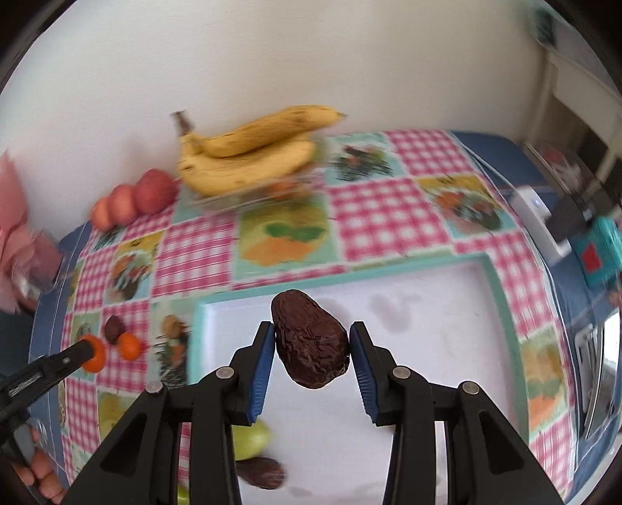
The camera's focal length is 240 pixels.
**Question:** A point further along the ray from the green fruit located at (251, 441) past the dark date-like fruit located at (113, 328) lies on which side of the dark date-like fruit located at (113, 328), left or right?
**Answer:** left

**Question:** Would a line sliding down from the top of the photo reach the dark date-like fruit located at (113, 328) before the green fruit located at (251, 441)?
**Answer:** yes

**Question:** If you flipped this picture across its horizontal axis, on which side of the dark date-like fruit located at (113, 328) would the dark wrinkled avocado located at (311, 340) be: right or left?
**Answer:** right

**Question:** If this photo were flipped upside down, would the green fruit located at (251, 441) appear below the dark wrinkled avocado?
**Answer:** no

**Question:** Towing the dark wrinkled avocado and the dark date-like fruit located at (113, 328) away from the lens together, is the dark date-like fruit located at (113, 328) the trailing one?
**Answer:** no

